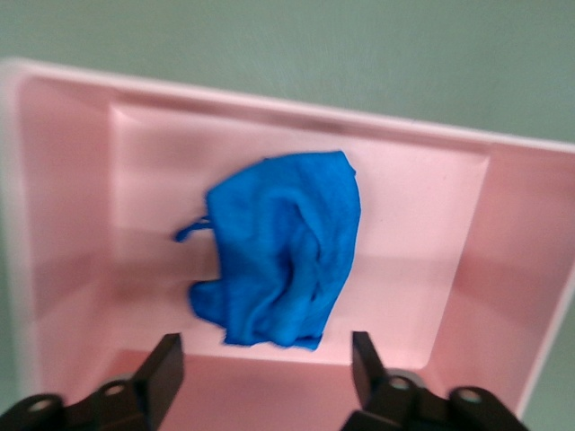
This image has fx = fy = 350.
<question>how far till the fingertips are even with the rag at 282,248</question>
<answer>0.11 m.</answer>
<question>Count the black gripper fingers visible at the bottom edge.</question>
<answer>There are two black gripper fingers.</answer>
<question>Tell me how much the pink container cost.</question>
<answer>I can't tell the pink container's price from the photo.</answer>
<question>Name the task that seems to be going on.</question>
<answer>Picking up or placing a blue cloth in a bin.</answer>
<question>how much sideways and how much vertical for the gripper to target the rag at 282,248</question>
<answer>Right 0.01 m, up 0.02 m.</answer>
